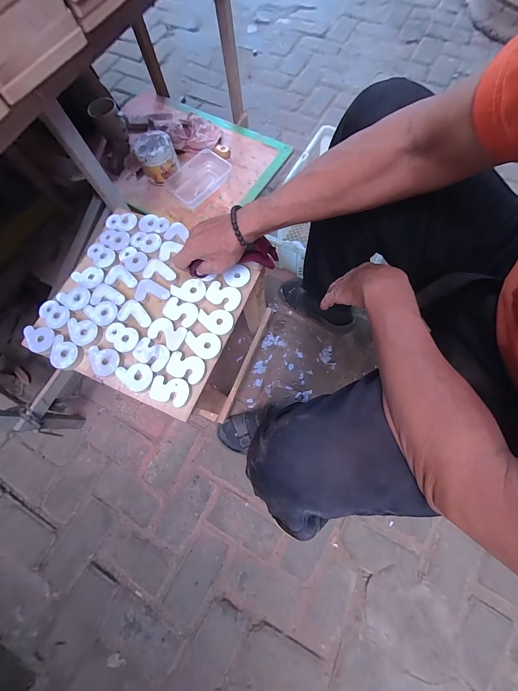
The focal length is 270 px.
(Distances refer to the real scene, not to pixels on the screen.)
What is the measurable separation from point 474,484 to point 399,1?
2.331 metres

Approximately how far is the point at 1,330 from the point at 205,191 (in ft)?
2.623

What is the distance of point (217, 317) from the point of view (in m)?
0.454

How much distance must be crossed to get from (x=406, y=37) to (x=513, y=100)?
5.942 feet

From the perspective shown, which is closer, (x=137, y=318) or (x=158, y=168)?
(x=137, y=318)

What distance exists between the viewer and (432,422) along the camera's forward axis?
23.6 cm

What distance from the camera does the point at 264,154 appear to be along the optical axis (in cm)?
77.5

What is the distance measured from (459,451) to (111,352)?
477 millimetres

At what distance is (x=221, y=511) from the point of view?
706 mm

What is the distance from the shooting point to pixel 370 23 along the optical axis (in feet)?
4.460

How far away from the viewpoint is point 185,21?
4.625 ft

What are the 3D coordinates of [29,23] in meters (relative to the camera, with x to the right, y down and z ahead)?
(-0.284, -0.398, 0.329)

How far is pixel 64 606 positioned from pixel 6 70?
1069mm

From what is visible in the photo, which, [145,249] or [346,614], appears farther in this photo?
[346,614]

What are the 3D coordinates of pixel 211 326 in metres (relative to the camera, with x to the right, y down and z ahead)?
(-0.081, -0.032, 0.449)

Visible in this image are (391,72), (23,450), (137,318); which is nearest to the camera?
(137,318)

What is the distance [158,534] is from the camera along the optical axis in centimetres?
71.0

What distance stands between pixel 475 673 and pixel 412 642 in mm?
145

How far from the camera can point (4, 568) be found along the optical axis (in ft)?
2.344

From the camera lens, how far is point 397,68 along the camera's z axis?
1241 mm

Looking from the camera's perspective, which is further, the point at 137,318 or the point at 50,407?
the point at 50,407

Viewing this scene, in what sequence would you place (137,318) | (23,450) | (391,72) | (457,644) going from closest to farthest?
(137,318) < (457,644) < (23,450) < (391,72)

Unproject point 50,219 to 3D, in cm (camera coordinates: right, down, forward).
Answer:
(-63.5, -38.1, 80.8)
